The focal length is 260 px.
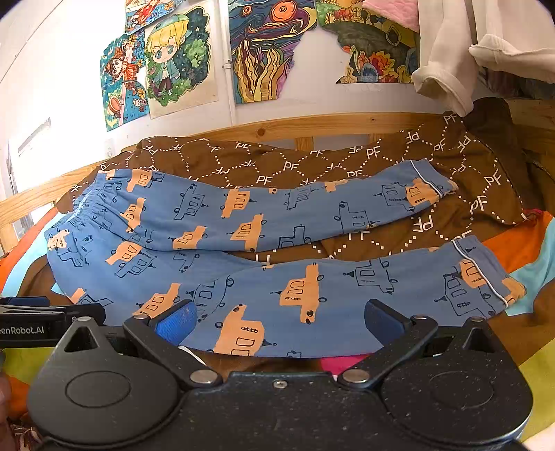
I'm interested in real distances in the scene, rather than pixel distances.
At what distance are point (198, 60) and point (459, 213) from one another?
2.574ft

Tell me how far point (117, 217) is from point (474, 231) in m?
0.56

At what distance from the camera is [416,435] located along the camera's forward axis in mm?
34

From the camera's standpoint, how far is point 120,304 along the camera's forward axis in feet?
0.91

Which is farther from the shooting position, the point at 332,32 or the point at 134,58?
the point at 134,58

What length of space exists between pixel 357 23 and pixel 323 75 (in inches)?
7.75

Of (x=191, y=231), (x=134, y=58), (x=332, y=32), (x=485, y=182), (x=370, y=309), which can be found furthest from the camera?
(x=134, y=58)

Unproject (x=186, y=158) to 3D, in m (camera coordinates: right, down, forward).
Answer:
(-0.218, -0.187, 0.547)

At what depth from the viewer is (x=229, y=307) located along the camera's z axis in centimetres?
26.6

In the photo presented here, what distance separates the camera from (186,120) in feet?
2.35

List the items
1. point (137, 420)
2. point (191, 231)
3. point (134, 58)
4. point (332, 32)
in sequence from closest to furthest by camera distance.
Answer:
point (137, 420) → point (191, 231) → point (332, 32) → point (134, 58)

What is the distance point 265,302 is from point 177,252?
0.637 feet

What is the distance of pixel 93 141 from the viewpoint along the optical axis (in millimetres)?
816

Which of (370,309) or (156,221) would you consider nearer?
(370,309)

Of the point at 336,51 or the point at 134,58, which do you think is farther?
the point at 134,58

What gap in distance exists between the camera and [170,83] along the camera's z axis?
0.67 m

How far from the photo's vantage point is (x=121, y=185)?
43.8 cm

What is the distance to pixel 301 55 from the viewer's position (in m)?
0.58

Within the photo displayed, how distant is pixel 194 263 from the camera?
0.37 metres

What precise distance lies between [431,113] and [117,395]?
713mm

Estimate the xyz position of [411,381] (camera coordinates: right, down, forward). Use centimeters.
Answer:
(3.1, 3.4, 5.0)

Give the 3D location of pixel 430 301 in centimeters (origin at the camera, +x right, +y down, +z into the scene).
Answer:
(14.4, 6.0, 21.5)

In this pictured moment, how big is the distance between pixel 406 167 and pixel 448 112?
0.19 metres
